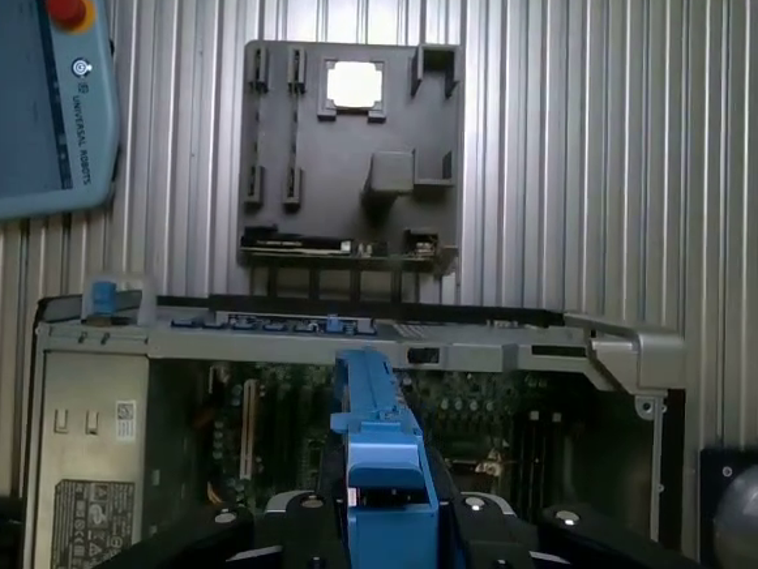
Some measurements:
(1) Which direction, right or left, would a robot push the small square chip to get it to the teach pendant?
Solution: Left
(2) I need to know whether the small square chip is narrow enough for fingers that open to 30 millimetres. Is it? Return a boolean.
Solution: False
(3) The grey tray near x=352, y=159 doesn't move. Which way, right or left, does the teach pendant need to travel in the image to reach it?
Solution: Right
